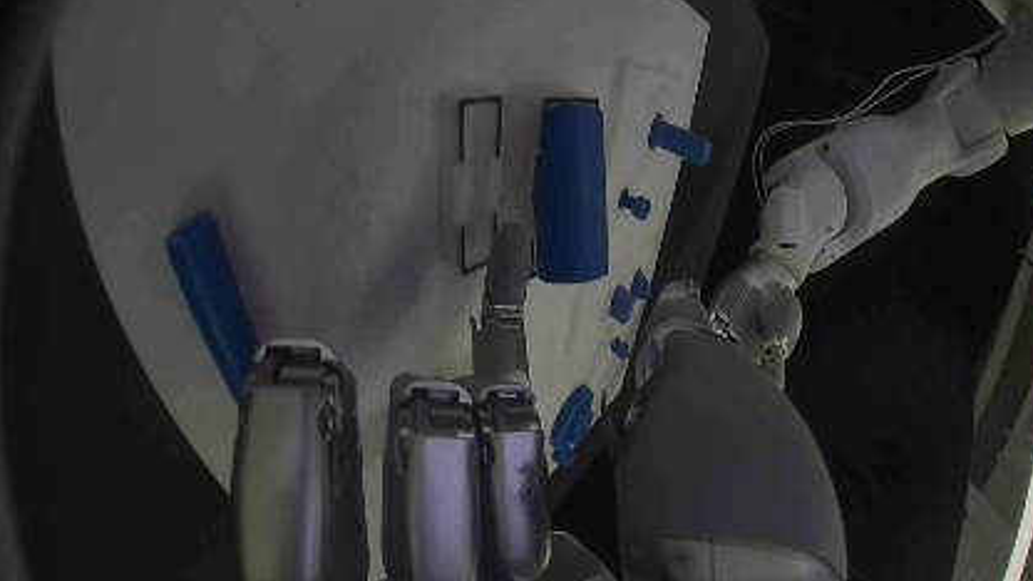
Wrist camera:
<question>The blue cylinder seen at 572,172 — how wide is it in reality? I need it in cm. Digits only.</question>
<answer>2.9</answer>
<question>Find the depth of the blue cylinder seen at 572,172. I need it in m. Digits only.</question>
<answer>0.128</answer>
